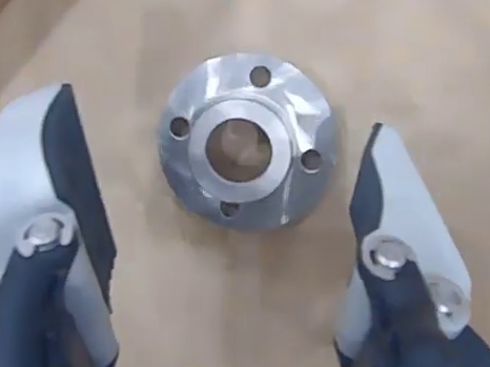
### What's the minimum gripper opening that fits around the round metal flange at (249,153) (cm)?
Somewhere near 5.4 centimetres.

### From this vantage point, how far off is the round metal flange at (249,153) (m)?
Roughly 0.152 metres.

